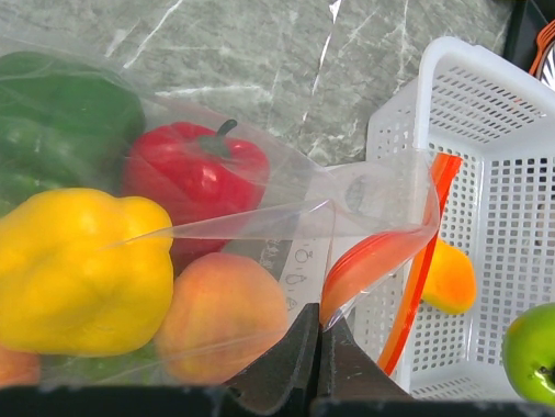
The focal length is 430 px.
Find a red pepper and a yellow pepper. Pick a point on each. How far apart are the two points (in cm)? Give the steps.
Red pepper: at (191, 180), depth ≈ 23.7 cm
Yellow pepper: at (70, 273), depth ≈ 17.3 cm
Gap across the image ≈ 5.7 cm
Depth gap = 23.7 - 17.3 = 6.4 cm
Distance = √(gap across the image² + depth gap²) = √(5.7² + 6.4²) = 8.6 cm
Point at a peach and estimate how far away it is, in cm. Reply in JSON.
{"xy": [218, 317], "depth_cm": 22.1}
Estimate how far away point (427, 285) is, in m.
0.414
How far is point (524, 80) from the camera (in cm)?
39.2
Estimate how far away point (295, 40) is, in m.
0.360
